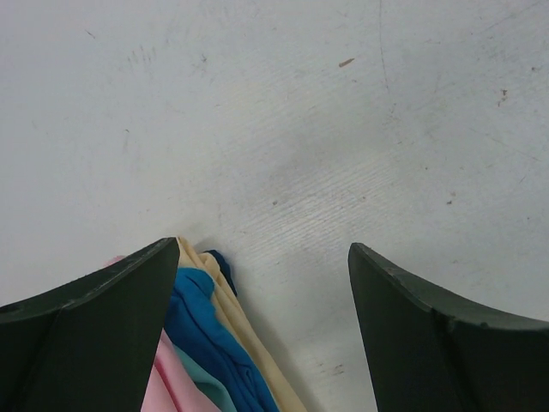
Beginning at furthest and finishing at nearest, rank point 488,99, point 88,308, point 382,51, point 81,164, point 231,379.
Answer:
1. point 81,164
2. point 382,51
3. point 488,99
4. point 231,379
5. point 88,308

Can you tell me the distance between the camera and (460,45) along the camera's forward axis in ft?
0.798

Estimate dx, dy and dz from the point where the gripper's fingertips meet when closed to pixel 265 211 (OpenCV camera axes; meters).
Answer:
(-0.001, -0.016, 0.118)

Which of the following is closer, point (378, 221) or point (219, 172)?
point (378, 221)

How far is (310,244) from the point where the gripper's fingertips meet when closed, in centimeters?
11.1

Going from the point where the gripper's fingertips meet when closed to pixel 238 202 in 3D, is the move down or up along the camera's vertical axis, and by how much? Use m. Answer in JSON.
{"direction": "up", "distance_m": 0.023}

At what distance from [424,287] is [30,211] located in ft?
1.206

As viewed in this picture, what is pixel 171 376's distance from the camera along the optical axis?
19.1 centimetres

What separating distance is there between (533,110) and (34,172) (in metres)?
0.430

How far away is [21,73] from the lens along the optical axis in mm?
354

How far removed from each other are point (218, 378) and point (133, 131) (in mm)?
223

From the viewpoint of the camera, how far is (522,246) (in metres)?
0.219

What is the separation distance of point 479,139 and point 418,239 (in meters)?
0.082

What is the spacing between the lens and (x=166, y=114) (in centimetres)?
30.1

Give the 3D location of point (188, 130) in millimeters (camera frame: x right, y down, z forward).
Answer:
(-74, -69, 293)

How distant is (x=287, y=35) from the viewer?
0.279 m

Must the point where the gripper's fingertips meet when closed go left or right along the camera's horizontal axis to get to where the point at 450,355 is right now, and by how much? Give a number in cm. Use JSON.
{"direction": "right", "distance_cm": 3.9}

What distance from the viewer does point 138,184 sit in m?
0.300

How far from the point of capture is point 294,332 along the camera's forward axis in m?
0.251

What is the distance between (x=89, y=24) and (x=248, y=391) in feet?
1.209

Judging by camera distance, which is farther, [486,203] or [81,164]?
[81,164]

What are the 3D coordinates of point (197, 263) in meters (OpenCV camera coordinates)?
(-0.054, 0.039, 0.242)

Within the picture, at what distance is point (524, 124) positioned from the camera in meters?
0.227

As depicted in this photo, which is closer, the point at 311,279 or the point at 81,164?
the point at 311,279

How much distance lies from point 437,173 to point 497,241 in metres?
0.059

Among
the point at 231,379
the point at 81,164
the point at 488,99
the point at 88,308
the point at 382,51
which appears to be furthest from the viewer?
the point at 81,164

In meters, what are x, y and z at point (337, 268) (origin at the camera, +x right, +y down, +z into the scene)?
(0.048, 0.043, 0.248)
